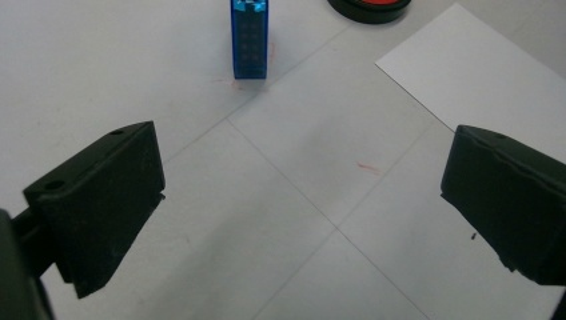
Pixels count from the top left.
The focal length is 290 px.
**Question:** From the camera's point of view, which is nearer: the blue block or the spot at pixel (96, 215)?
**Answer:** spot at pixel (96, 215)

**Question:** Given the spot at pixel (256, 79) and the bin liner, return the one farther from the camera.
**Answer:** bin liner not found

